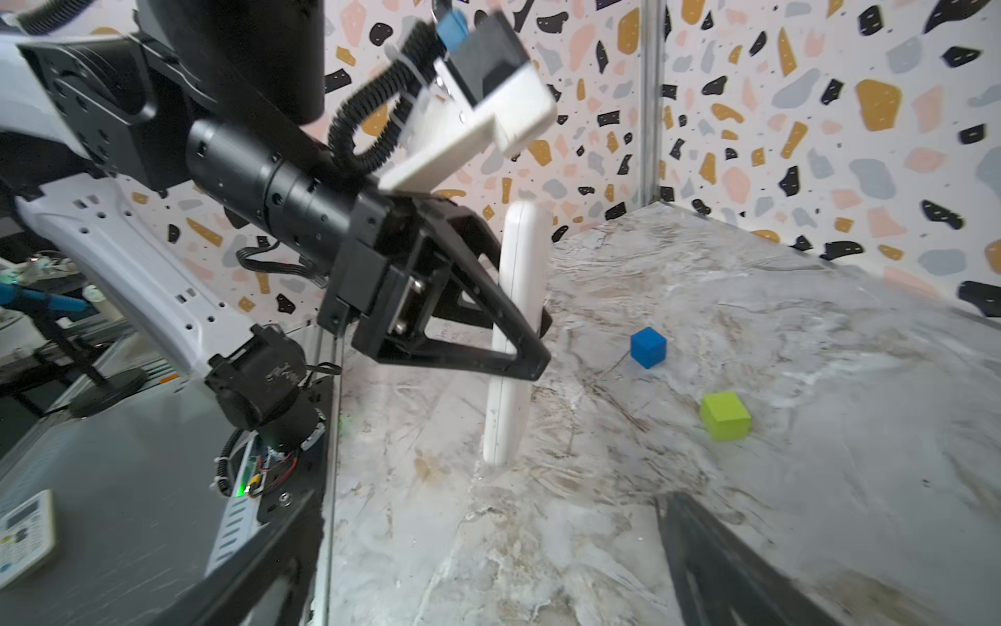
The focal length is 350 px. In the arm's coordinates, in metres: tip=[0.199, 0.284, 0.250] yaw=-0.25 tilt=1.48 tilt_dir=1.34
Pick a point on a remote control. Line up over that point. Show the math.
Remote control: at (525, 254)
Going straight down, the gripper lands: below the image
Gap right in the image: about 0.021 m
Gap up in the image: about 0.094 m
Image right, in the arm's axes = (cos(yaw), sin(yaw)) = (cos(-0.25), sin(-0.25)) = (0.969, -0.247)
Image up, in the arm's axes = (-sin(yaw), cos(yaw)) = (0.247, 0.969)
Move = gap right * image right + gap up * image up = 0.021 * (0.969, -0.247) + 0.094 * (0.247, 0.969) = (0.044, 0.086) m
Goal = tip + move = (0.199, 0.284) + (0.044, 0.086) = (0.243, 0.370) m
Distance to move = sqrt(0.044^2 + 0.086^2) = 0.097 m
Lined up to begin with (within 0.02 m)? 0.097 >= 0.02, so no
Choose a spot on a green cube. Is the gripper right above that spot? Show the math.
Green cube: at (725, 416)
Going straight down, the gripper lands: below the image
Gap right in the image: about 0.182 m
Gap up in the image: about 0.170 m
Image right, in the arm's axes = (cos(yaw), sin(yaw)) = (cos(-0.25), sin(-0.25)) = (0.969, -0.247)
Image up, in the arm's axes = (-sin(yaw), cos(yaw)) = (0.247, 0.969)
Move = gap right * image right + gap up * image up = 0.182 * (0.969, -0.247) + 0.170 * (0.247, 0.969) = (0.218, 0.120) m
Goal = tip + move = (0.199, 0.284) + (0.218, 0.120) = (0.417, 0.404) m
Distance to move = sqrt(0.218^2 + 0.120^2) = 0.249 m
Lined up (within 0.02 m)? 0.249 >= 0.02, so no
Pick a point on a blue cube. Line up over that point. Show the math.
Blue cube: at (648, 347)
Going straight down, the gripper lands: below the image
Gap right in the image: about 0.151 m
Gap up in the image: about 0.271 m
Image right, in the arm's axes = (cos(yaw), sin(yaw)) = (cos(-0.25), sin(-0.25)) = (0.969, -0.247)
Image up, in the arm's axes = (-sin(yaw), cos(yaw)) = (0.247, 0.969)
Move = gap right * image right + gap up * image up = 0.151 * (0.969, -0.247) + 0.271 * (0.247, 0.969) = (0.213, 0.225) m
Goal = tip + move = (0.199, 0.284) + (0.213, 0.225) = (0.412, 0.509) m
Distance to move = sqrt(0.213^2 + 0.225^2) = 0.310 m
Lined up to begin with (within 0.02 m)? 0.310 >= 0.02, so no
